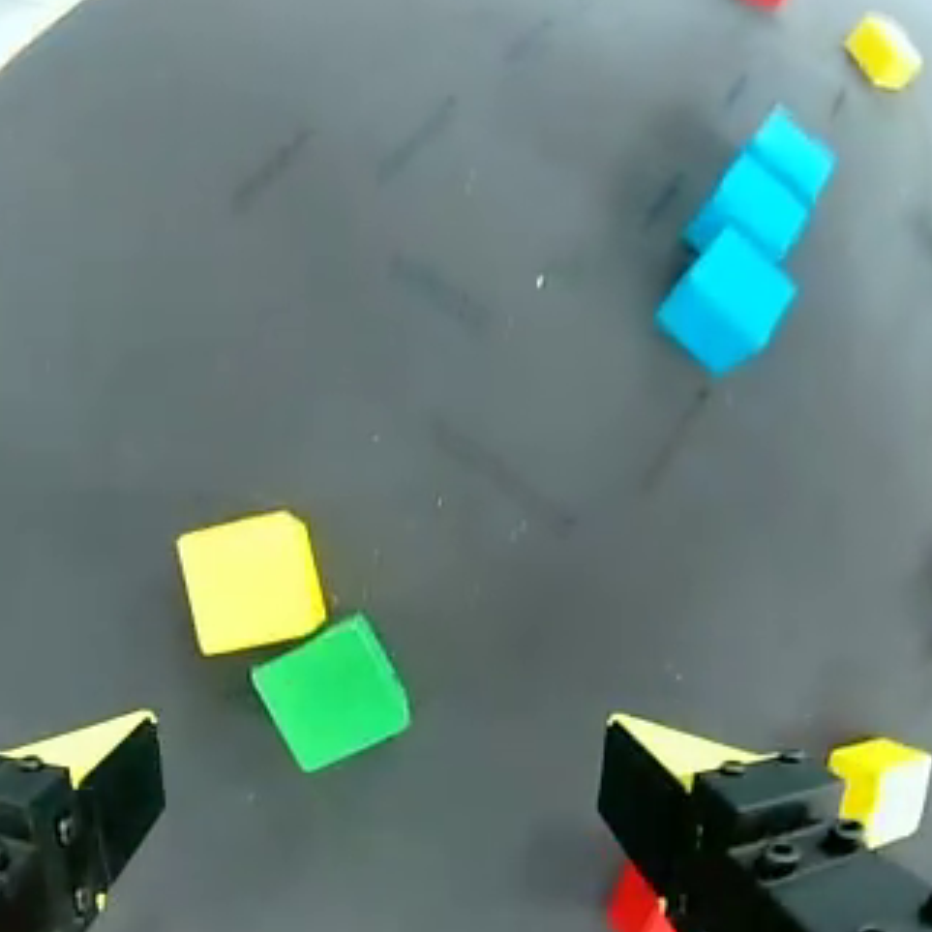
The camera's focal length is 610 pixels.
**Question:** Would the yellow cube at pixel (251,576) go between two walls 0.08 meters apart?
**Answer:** Yes.

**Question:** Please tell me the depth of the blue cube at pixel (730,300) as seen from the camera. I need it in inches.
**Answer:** About 5.9 inches.

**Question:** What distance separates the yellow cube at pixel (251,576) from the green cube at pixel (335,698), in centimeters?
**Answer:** About 3.6 centimeters.

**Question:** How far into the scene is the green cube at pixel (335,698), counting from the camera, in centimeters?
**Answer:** About 14.4 centimeters.

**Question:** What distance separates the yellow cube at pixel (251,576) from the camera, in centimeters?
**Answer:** About 14.8 centimeters.

